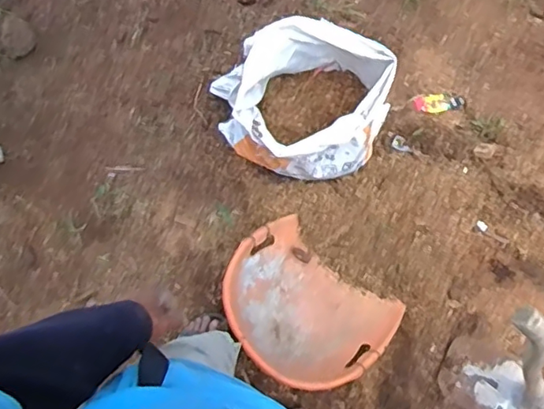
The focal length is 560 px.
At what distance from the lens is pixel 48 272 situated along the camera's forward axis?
1.411 meters

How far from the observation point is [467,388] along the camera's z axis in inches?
50.35

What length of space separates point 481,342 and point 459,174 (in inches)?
16.17

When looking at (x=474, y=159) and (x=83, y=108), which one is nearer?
(x=474, y=159)

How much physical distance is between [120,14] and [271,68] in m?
0.704

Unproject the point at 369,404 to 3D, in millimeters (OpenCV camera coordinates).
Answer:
(225, 461, 1294)

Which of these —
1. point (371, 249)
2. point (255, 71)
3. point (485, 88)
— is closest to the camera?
point (255, 71)

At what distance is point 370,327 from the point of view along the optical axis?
1318 mm

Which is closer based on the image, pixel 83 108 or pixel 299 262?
pixel 299 262

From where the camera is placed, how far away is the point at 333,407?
1296 millimetres

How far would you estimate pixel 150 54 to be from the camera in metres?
1.624

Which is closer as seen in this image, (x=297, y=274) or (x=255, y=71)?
(x=255, y=71)

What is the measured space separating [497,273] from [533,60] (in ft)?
2.024

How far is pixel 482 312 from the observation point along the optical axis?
134.9cm

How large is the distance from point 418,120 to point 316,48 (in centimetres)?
39.4

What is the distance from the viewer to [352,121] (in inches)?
49.09

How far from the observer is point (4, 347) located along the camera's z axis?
472mm

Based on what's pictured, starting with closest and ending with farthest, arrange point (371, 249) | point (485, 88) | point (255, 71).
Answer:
point (255, 71)
point (371, 249)
point (485, 88)

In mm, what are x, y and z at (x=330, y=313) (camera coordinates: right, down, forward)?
(143, 263, 1360)

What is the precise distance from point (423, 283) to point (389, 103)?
0.496 m

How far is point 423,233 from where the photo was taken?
137.9cm

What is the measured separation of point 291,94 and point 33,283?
2.608 ft

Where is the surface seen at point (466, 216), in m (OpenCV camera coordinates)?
(0.491, 0.031, 1.405)
